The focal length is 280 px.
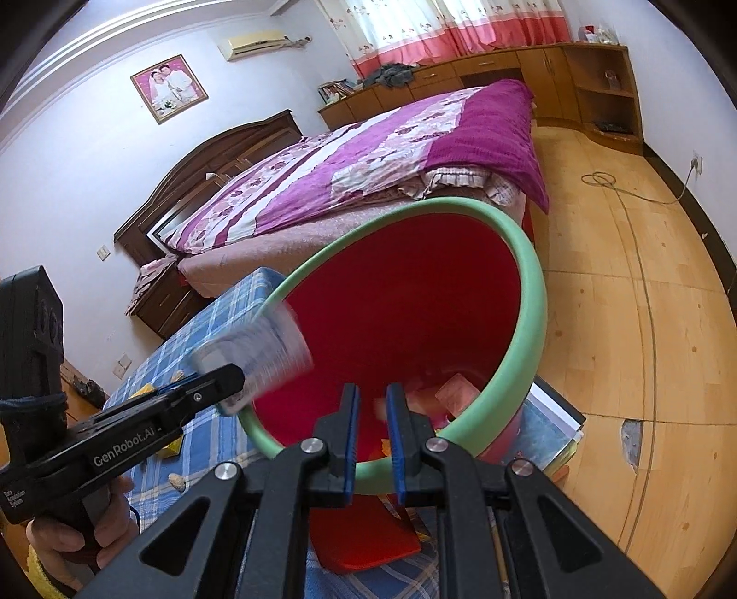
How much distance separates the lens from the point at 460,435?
112 millimetres

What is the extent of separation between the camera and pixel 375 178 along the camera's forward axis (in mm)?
580

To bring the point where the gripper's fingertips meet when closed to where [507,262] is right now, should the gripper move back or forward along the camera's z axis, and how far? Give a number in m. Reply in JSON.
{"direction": "forward", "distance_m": 0.049}

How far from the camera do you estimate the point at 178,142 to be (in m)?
1.57

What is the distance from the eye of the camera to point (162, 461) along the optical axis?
22.4 cm

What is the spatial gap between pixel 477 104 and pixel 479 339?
0.91m

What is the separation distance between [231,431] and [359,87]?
3.46 metres

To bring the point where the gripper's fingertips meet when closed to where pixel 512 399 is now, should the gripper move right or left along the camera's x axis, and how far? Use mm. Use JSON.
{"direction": "right", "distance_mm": 66}

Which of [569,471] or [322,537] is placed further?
[569,471]

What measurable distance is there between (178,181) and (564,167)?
2678 mm

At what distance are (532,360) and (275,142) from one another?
2.88m

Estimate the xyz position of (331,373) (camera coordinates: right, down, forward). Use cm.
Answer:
(-4.2, 6.0, 31.1)

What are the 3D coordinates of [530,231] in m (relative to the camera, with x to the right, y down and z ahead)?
(0.434, -0.238, 0.647)

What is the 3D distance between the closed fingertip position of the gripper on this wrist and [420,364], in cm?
24.4

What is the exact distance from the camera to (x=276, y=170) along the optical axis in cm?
175.9

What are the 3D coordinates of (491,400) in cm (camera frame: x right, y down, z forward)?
(5.4, 3.6, 11.4)

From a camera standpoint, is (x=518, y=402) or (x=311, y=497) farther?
(x=518, y=402)

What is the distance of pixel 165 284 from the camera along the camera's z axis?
57.33 inches

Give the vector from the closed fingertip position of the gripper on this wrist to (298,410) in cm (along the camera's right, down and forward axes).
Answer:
(-6.6, 4.5, 11.4)

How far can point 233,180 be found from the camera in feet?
6.04

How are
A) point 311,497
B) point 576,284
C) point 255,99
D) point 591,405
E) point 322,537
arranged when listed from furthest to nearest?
1. point 255,99
2. point 576,284
3. point 591,405
4. point 322,537
5. point 311,497

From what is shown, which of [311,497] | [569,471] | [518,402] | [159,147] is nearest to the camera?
[311,497]

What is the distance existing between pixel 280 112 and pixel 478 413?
10.340ft

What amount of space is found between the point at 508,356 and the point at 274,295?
0.23 metres

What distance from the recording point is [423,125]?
0.83 m

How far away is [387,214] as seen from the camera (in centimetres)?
26.4

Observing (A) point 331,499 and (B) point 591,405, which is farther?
(B) point 591,405
